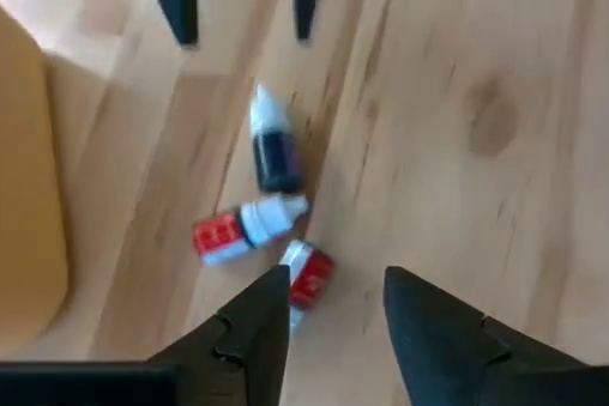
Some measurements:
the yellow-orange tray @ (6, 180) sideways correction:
Left 14 centimetres.
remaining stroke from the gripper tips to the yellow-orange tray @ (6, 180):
6 centimetres.
